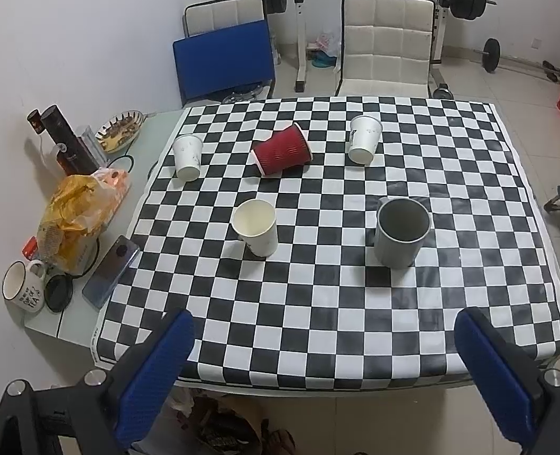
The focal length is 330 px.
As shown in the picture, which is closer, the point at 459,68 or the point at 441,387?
the point at 441,387

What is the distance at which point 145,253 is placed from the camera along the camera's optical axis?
628mm

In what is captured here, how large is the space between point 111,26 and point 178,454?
1.460m

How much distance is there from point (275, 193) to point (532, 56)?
117.64 inches

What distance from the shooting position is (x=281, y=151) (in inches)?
25.36

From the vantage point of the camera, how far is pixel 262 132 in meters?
0.775

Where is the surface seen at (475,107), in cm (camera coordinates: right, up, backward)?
(53.7, 33.7, -74.1)

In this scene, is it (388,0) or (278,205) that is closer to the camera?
(278,205)

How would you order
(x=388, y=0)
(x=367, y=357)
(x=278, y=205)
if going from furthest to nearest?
1. (x=388, y=0)
2. (x=278, y=205)
3. (x=367, y=357)

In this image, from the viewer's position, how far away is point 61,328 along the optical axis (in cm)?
55.5

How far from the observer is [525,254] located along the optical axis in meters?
0.495

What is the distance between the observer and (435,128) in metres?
0.707

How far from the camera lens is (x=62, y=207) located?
50.3 centimetres

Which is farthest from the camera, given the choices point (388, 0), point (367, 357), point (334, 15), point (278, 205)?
point (334, 15)

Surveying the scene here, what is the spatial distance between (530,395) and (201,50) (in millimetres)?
1584

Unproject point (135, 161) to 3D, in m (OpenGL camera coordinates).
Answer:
(-0.395, 0.171, -0.804)

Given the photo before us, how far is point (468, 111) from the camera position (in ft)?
2.401

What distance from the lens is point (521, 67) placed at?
6.754 ft

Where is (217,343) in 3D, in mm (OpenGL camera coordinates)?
(-106, -191, -508)

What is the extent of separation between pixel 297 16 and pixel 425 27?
1.174 m

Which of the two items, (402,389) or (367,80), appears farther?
(367,80)

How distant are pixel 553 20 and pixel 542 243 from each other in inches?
108.61

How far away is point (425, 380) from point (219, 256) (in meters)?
0.422
